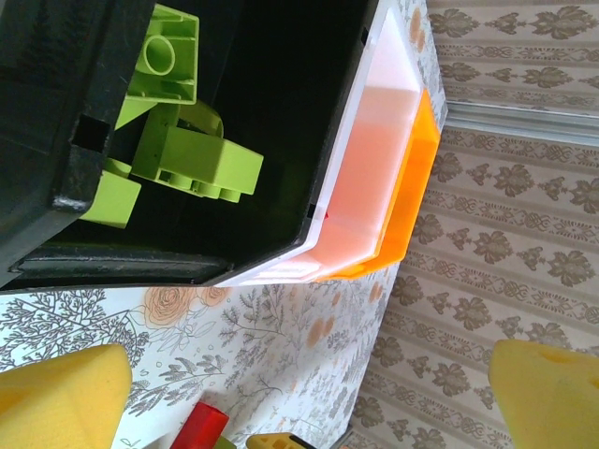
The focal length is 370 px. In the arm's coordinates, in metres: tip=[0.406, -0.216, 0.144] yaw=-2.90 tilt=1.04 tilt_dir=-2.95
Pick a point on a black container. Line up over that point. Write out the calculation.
Black container: pixel (279, 61)
Spot straight below the gripper: (110, 267)
Error right in the image ≈ 0.123 m
Error up in the image ≈ 0.059 m
Image right, in the arm's axes = (cos(yaw), sin(yaw)) = (cos(-2.90), sin(-2.90)) = (-0.971, -0.239)
Image up, in the arm's axes = (-sin(yaw), cos(yaw)) = (0.239, -0.971)
Move = error right × image right + error up × image up = 0.123 × (-0.971, -0.239) + 0.059 × (0.239, -0.971) = (-0.105, -0.087) m
Goal = tip + move = (0.406, -0.216) + (-0.105, -0.087) = (0.301, -0.303) m
Length of the move = √((-0.105)² + (-0.087)²) = 0.136 m
Lined up before moving (within 0.02 m)? 0.136 ≥ 0.02, so no
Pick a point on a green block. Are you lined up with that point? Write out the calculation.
Green block: pixel (110, 210)
Spot straight below the gripper: (110, 267)
Error right in the image ≈ 0.010 m
Error up in the image ≈ 0.017 m
Image right, in the arm's axes = (cos(yaw), sin(yaw)) = (cos(-2.90), sin(-2.90)) = (-0.971, -0.239)
Image up, in the arm's axes = (-sin(yaw), cos(yaw)) = (0.239, -0.971)
Move = error right × image right + error up × image up = 0.010 × (-0.971, -0.239) + 0.017 × (0.239, -0.971) = (-0.006, -0.019) m
Goal = tip + move = (0.406, -0.216) + (-0.006, -0.019) = (0.400, -0.235) m
Length of the move = √((-0.006)² + (-0.019)²) = 0.01992 m
Lined up (within 0.02 m)? 0.01992 < 0.02, so yes
